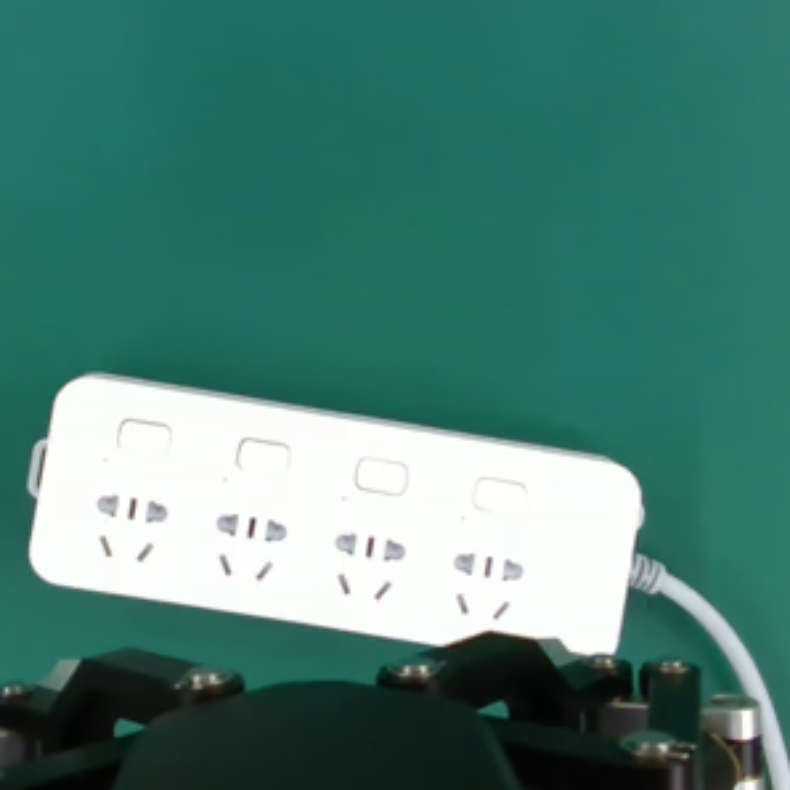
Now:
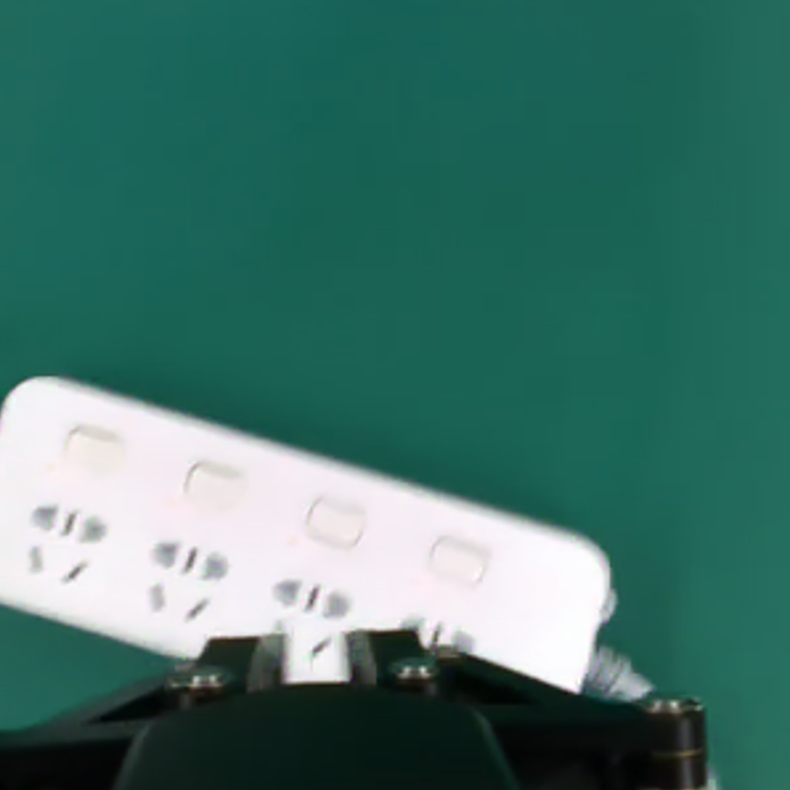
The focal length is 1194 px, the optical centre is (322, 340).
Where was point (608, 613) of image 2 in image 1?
[641, 524]
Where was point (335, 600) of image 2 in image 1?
[392, 545]
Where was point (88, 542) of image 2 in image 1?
[153, 522]
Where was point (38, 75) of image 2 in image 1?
[36, 80]
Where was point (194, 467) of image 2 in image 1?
[242, 443]
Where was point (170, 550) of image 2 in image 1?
[231, 520]
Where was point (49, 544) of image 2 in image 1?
[115, 531]
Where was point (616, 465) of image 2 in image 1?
[631, 387]
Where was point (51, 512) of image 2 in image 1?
[114, 501]
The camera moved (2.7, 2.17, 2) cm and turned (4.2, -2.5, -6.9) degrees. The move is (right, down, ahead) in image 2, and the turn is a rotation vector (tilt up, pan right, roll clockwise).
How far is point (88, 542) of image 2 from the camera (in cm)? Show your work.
In image 1: (153, 522)
Lens distortion: small
Without the rotation = (153, 522) rotated by (-4.2, 2.5, 6.9) degrees = (178, 592)
Disparity in x = 178 - 88 = 90 px
Pixels from centre = 178 - 322 = -144 px
Depth = (focal length * move right - pixels from centre * move ahead) / disparity = (1194 * 2.7 - (-144) * 2) / 90 = (3223.8 - (-288)) / 90 = 3511.8 / 90 = 39.0 cm
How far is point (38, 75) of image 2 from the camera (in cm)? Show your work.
In image 1: (36, 80)
Lens distortion: small
Without the rotation = (36, 80) rotated by (-4.2, 2.5, 6.9) degrees = (121, 144)
Disparity in x = 121 - 38 = 83 px
Pixels from centre = 121 - 322 = -201 px
Depth = (focal length * move right - pixels from centre * move ahead) / disparity = (1194 * 2.7 - (-201) * 2) / 83 = (3223.8 - (-402)) / 83 = 3625.8 / 83 = 43.7 cm
